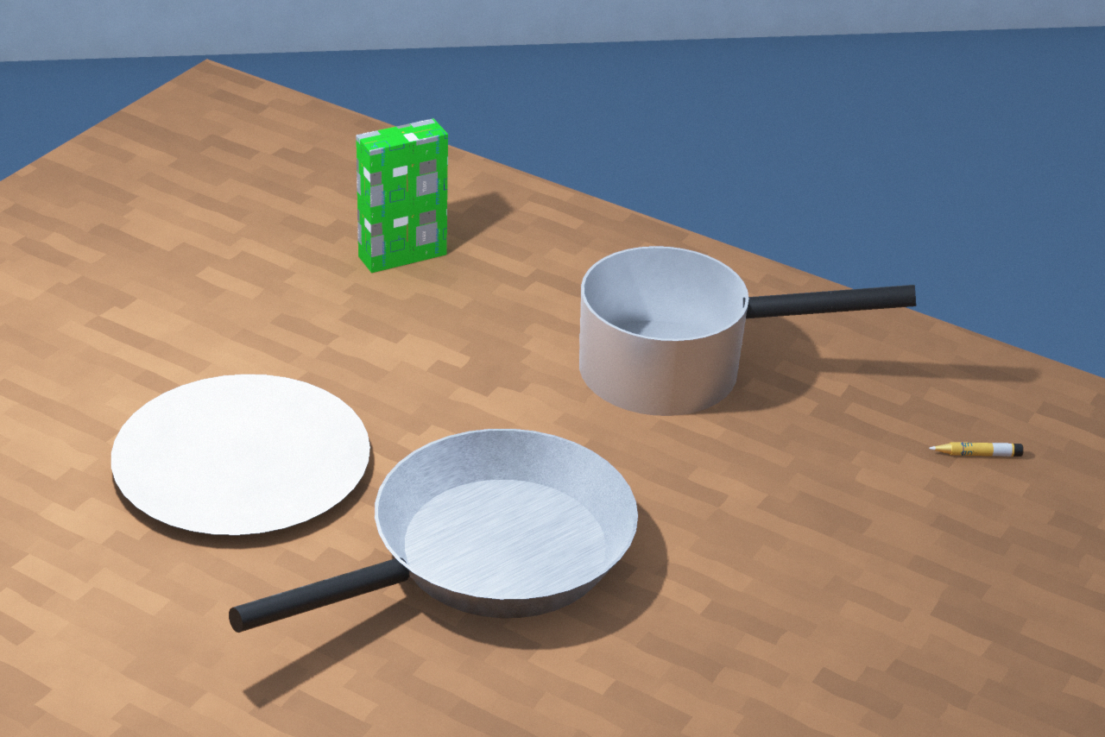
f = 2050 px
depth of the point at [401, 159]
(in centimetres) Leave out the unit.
219
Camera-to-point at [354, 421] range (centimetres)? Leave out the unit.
202
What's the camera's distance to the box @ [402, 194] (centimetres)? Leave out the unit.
221
